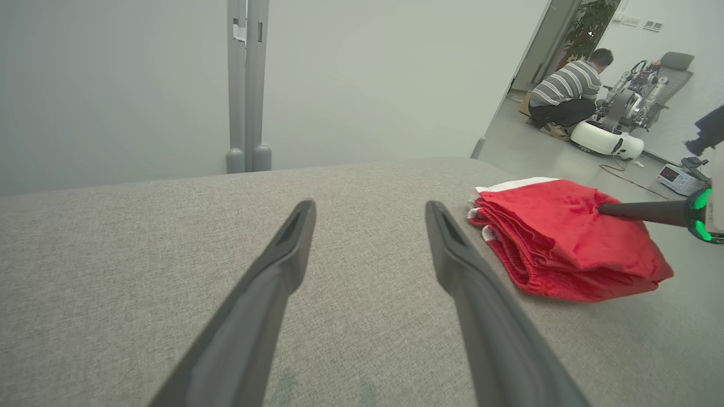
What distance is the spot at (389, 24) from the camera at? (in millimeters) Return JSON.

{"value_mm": 631}

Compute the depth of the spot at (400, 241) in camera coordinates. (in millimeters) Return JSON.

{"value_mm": 284}

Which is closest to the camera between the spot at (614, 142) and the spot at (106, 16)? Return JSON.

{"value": "spot at (106, 16)"}

